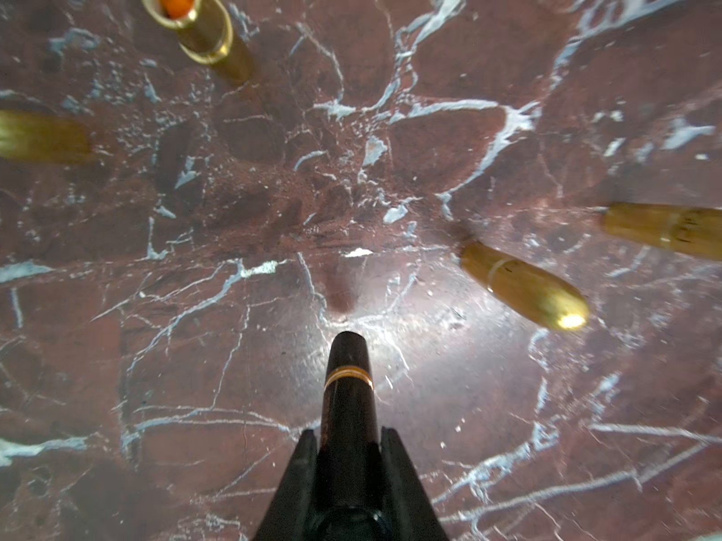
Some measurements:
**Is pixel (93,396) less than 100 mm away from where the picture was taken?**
no

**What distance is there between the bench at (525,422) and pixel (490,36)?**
about 215 mm

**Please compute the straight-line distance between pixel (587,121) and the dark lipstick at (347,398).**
about 174 mm

